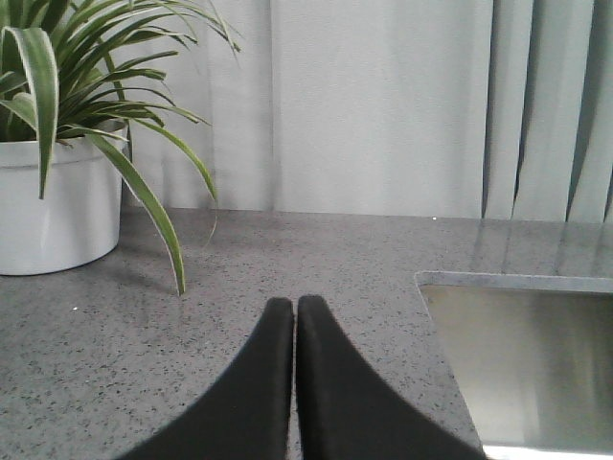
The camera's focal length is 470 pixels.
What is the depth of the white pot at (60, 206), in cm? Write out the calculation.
True size: about 12.5 cm
Edges: (60, 144), (60, 270)
Size in the image = 270 - 144 = 126 px
Depth = focal length * true size / size in the image = 470 * 12.5 / 126 = 46.6 cm
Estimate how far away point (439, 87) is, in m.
0.603
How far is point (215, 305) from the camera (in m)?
0.415
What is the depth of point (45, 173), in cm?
30.5
